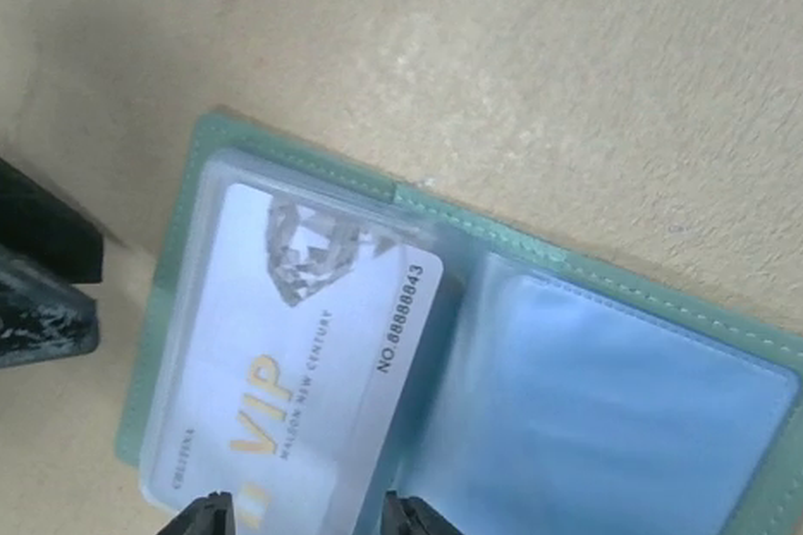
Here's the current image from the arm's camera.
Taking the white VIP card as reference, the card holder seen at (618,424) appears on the right side in the photo.
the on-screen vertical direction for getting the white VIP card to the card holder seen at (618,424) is down
